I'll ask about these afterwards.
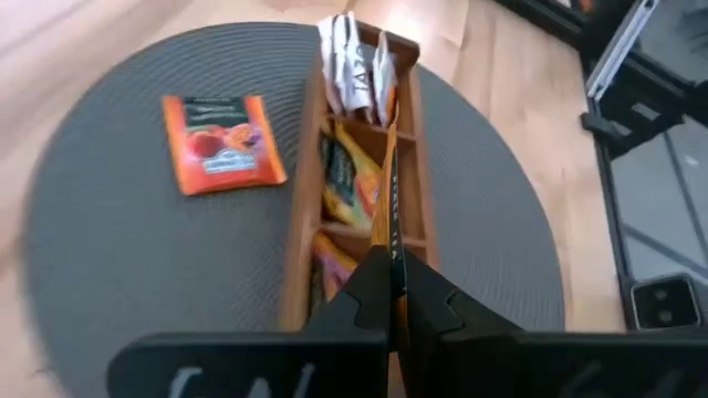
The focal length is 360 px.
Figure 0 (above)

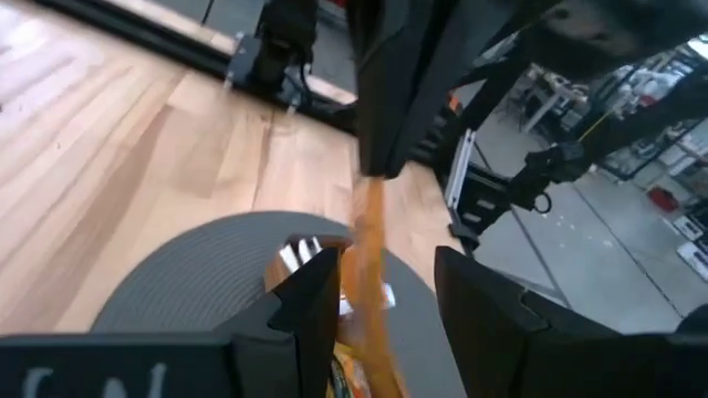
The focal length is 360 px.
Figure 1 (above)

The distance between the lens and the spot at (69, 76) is 418mm.
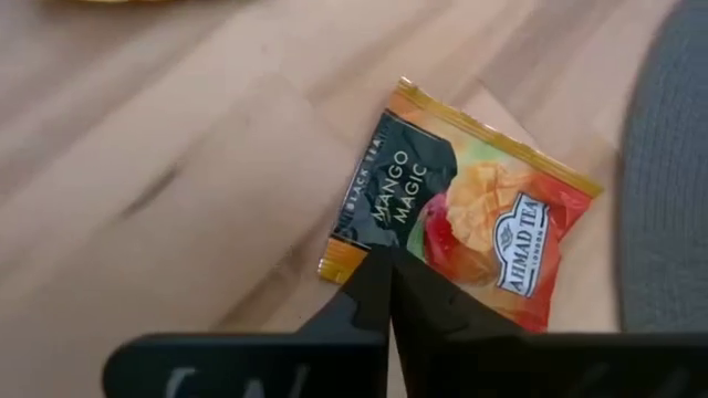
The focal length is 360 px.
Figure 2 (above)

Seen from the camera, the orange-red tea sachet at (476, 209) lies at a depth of 108mm.
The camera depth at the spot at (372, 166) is 102mm.
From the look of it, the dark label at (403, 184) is 103mm from the camera.
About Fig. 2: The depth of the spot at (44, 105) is 82mm.
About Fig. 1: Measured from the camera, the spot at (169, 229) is 341mm away.
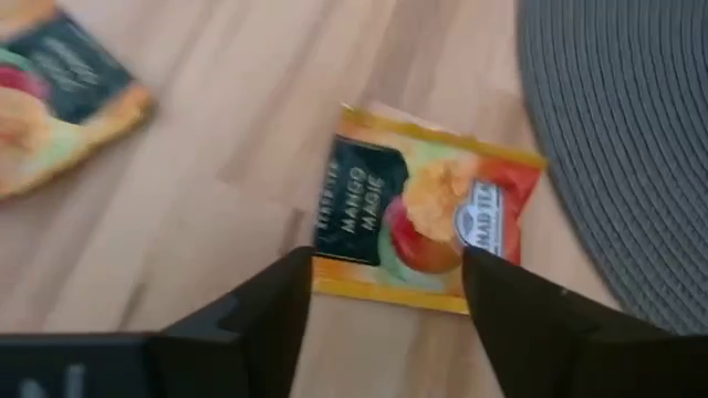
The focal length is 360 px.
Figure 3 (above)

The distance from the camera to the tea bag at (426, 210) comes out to 129mm.
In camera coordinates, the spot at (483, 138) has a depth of 142mm.
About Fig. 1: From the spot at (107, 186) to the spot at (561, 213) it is 3910mm.
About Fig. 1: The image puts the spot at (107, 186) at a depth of 341mm.
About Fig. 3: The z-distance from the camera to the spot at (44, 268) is 113mm.
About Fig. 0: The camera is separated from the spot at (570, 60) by 524mm.
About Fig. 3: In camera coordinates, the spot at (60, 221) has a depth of 117mm.
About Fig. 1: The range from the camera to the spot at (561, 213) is 3526mm.
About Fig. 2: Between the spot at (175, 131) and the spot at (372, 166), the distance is 52mm.
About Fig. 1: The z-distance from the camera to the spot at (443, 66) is 102mm.
